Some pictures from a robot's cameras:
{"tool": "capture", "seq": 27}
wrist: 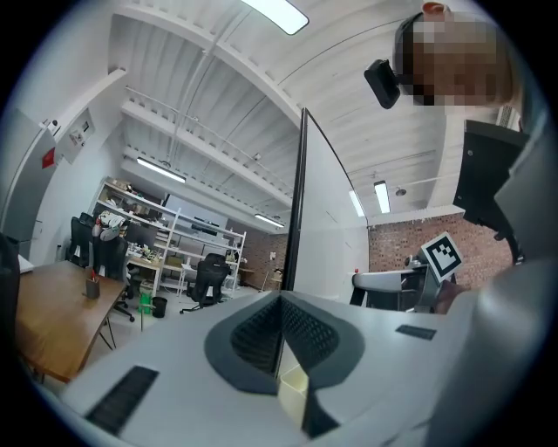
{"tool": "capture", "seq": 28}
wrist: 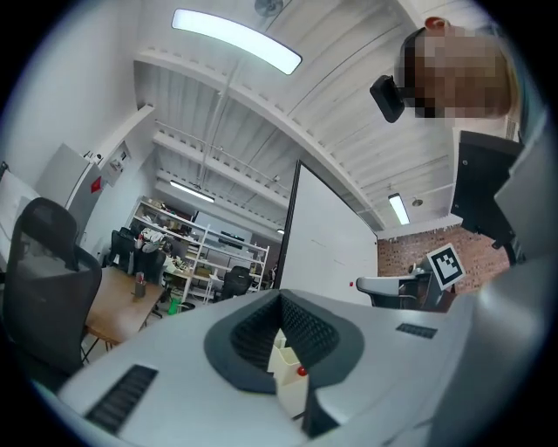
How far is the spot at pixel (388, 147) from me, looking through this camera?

1.65 m.

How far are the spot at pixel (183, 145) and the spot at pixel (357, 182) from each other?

3.95 m.

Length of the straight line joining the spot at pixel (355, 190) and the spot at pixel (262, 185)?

2.21 m.

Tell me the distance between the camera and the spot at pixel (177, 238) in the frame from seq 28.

3.50 m.

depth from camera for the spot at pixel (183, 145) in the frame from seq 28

2.33 m.

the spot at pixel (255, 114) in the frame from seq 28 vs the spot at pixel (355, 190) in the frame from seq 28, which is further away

The spot at pixel (355, 190) in the frame from seq 28.

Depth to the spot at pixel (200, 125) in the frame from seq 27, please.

1.87 m.

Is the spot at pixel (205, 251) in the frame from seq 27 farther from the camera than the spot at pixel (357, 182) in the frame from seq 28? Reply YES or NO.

YES.

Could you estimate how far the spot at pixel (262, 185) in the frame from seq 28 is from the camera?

3.37 m.

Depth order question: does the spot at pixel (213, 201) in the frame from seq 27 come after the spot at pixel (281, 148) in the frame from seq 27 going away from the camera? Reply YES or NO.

YES.

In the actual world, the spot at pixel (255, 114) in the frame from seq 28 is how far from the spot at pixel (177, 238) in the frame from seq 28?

3.99 m.

